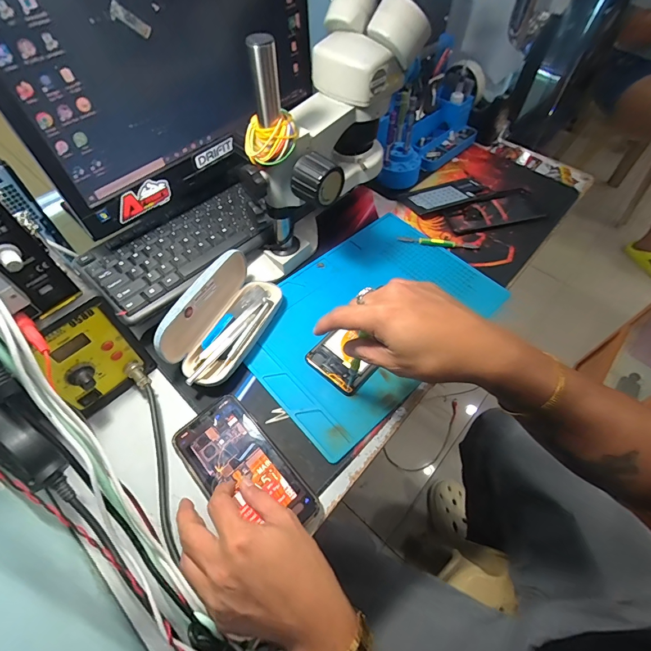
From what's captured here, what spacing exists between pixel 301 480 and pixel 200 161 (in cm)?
40.4

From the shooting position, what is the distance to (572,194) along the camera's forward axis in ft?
2.082

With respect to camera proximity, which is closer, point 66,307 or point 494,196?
point 66,307

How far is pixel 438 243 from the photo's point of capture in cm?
54.9

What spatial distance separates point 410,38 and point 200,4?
0.739 feet

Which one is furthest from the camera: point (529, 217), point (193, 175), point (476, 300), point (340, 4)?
point (529, 217)

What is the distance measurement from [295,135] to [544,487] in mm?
564

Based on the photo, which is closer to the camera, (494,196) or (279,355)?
(279,355)

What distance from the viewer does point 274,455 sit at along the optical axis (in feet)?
1.209

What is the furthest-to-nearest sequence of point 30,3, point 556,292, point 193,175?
point 556,292 → point 193,175 → point 30,3

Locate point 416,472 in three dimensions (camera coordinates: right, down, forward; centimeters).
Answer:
(26.1, 42.0, 102.8)

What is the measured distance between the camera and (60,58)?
1.032 feet

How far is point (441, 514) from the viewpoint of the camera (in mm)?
950

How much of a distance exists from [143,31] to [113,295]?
0.889 feet

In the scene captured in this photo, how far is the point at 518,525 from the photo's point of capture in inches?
21.25

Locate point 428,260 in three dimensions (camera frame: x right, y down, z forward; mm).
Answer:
(153, -97, 535)

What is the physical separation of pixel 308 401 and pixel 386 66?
0.376m

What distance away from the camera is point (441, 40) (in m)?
0.619

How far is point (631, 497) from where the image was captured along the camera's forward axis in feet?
1.013

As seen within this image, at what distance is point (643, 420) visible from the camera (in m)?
0.296

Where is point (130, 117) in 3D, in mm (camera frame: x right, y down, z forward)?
(-206, -219, 380)

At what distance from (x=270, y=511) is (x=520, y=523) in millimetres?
431

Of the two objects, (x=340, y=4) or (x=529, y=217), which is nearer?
(x=340, y=4)
